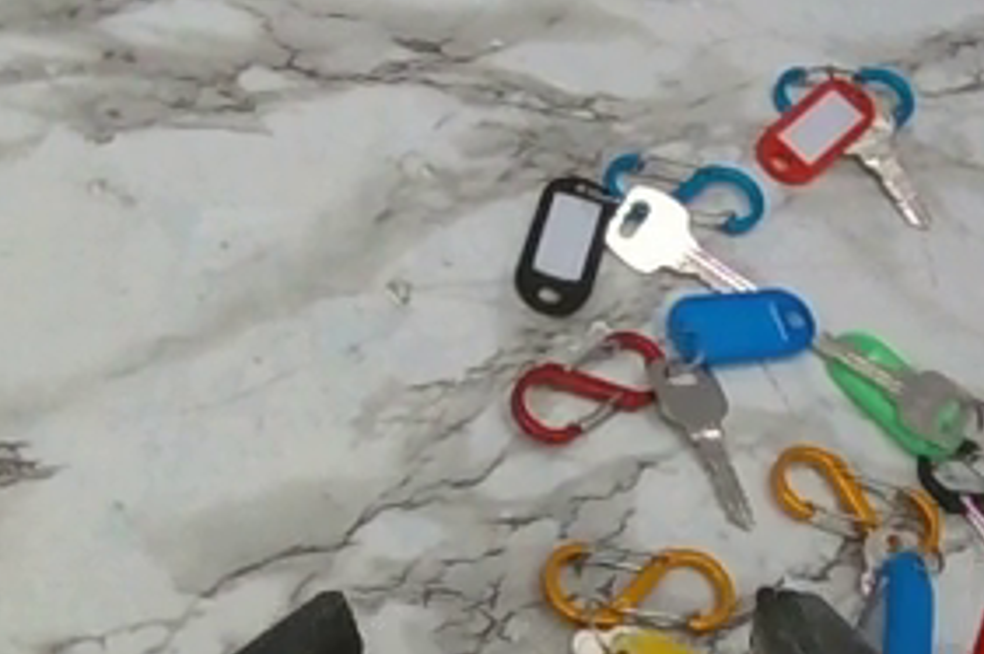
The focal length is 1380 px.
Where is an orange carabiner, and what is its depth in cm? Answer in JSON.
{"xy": [590, 610], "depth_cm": 34.1}
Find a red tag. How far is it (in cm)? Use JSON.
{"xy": [831, 117], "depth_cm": 45.3}
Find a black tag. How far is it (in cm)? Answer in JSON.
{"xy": [558, 260], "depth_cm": 39.2}
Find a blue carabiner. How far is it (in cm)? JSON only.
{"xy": [635, 162], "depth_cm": 41.8}
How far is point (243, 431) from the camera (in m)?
0.34
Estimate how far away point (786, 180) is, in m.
0.44
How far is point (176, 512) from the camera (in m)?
0.32
